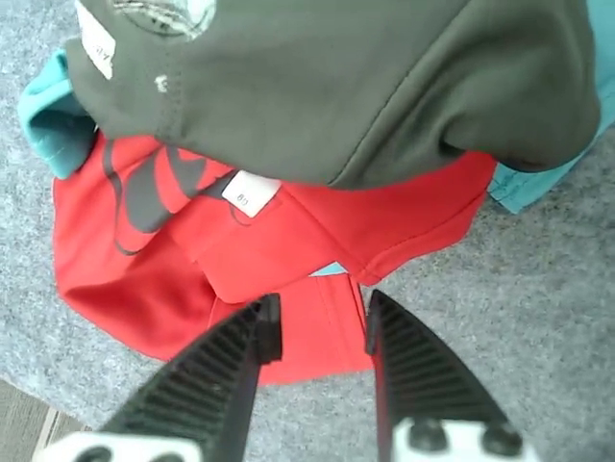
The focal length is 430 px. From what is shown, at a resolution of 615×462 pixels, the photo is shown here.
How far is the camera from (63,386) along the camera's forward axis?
273 mm

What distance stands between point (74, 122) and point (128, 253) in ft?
0.177

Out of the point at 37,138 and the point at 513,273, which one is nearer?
the point at 37,138

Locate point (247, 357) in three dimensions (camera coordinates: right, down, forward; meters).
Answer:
(-0.014, 0.030, 0.105)

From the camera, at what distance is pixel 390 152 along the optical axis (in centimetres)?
14.4

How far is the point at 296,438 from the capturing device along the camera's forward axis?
0.258m

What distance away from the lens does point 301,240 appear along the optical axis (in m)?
0.181

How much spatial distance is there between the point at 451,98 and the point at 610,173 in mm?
129

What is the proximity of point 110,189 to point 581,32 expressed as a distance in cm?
18.1

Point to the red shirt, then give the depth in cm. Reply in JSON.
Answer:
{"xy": [289, 231], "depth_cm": 18.0}

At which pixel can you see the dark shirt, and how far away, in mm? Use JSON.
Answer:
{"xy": [365, 88], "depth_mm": 131}

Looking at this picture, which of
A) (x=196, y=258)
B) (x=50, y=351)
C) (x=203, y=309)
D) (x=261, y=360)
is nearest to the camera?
(x=261, y=360)

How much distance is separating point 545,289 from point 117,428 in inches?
8.45

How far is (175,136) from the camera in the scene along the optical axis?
138 mm

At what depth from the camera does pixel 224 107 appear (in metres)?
0.134

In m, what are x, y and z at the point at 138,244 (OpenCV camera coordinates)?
(-0.066, 0.005, 0.172)

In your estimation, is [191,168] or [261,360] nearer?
[261,360]

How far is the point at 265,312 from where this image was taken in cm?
12.2

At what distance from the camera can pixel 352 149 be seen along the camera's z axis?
0.456 ft
